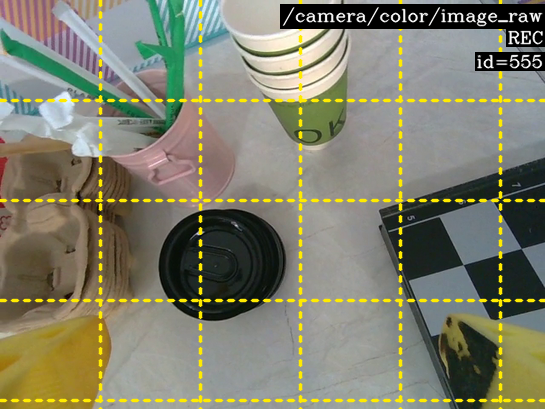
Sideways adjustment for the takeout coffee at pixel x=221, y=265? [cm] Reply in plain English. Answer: 4.3cm left, roughly.
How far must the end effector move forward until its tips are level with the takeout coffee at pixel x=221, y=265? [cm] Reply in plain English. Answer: Estimated 17.0cm.
